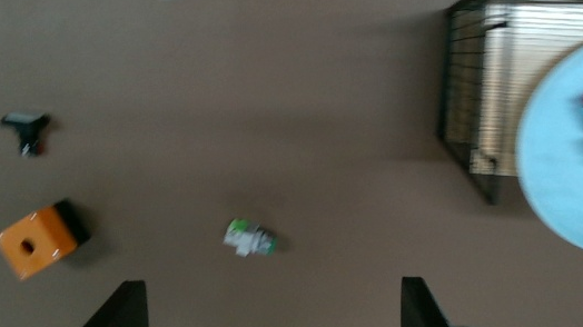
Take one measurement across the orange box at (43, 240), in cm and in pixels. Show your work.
Actual size ≈ 7.1 cm
Edge pixels: (29, 216), (55, 261)
Apparent size = √((55 - 29)² + (261 - 216)²) = 52 px
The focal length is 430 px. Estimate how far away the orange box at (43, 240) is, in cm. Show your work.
Depth = focal length · actual size / apparent size = 430 · 7.1 / 52 = 58.7 cm
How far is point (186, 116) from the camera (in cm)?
58.5
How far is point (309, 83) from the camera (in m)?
0.550
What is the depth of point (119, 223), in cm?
63.1
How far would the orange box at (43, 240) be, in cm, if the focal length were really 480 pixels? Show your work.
Depth = focal length · actual size / apparent size = 480 · 7.1 / 52 = 65.5 cm
